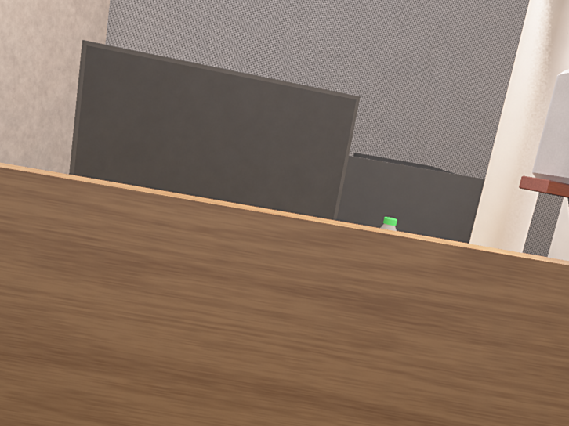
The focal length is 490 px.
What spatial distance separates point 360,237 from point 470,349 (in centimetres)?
13.9

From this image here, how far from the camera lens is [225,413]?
44.4cm

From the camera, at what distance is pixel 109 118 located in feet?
3.224

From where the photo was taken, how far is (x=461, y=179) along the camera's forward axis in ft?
4.813

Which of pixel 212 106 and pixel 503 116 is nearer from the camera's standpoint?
pixel 503 116

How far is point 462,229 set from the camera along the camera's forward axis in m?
1.494

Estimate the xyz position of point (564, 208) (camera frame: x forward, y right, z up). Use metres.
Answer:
(1.260, 0.715, 0.011)

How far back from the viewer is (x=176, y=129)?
1.028m

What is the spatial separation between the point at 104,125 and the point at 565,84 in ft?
2.992

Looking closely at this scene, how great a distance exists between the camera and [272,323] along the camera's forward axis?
16.83 inches

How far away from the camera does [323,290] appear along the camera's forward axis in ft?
1.382

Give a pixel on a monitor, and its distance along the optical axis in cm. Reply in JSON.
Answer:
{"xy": [210, 131], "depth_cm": 105.1}

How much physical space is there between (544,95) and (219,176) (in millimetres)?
659

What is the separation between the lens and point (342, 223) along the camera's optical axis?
1.385 feet

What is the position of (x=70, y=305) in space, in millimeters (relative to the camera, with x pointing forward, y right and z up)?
(428, -186, -80)

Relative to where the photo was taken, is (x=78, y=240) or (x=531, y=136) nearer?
(x=78, y=240)

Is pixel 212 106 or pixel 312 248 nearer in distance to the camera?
pixel 312 248

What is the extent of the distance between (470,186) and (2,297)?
1322mm
